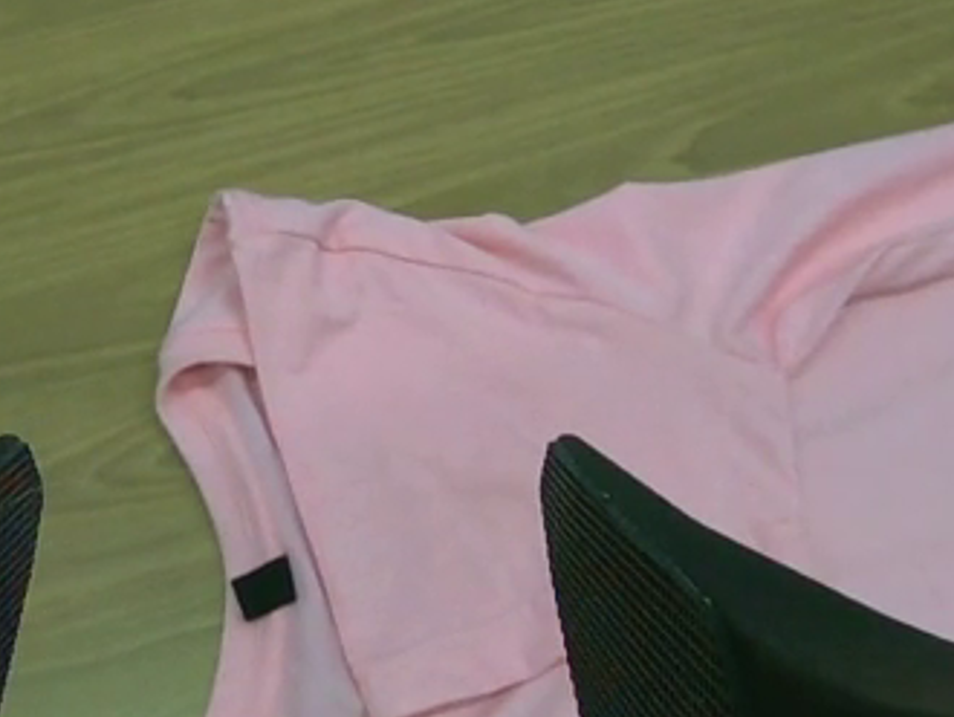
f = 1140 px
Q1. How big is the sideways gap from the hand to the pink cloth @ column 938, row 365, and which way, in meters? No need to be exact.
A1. 0.23 right

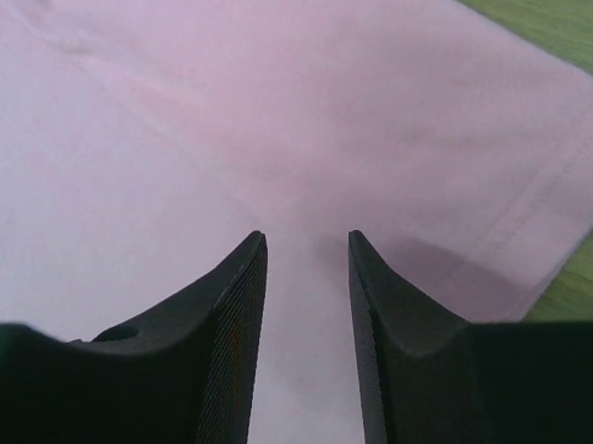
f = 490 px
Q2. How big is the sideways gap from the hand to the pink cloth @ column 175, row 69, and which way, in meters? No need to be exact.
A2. 0.05 left

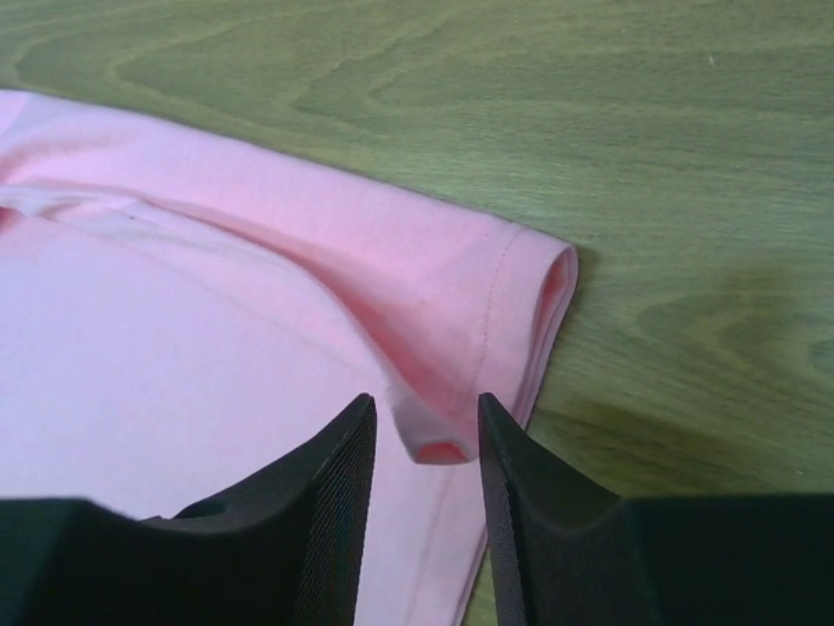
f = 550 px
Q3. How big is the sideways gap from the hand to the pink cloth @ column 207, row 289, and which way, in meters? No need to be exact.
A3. 0.11 left

